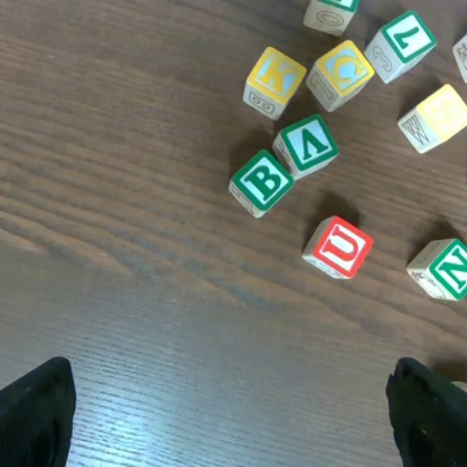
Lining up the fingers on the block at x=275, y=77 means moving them 3.0 centimeters to the right and 4.3 centimeters up.
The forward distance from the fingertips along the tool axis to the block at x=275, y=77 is 21.9 centimeters.
